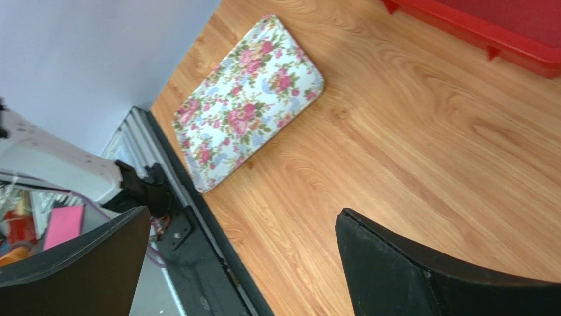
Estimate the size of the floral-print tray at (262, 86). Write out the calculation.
True size ≈ 30.1 cm
Edge pixels: (183, 153), (300, 48)
Size in pixels = √((300 − 183)² + (153 − 48)²) = 157 px
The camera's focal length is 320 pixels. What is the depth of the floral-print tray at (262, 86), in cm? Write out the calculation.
Distance = focal length × true size ÷ size in pixels = 320 × 30.1 ÷ 157 = 61.4 cm
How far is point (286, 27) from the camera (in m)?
0.561
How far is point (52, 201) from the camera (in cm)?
103.7
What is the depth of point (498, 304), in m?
0.054
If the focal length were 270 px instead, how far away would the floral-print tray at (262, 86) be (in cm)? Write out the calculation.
Distance = focal length × true size ÷ size in pixels = 270 × 30.1 ÷ 157 = 51.8 cm
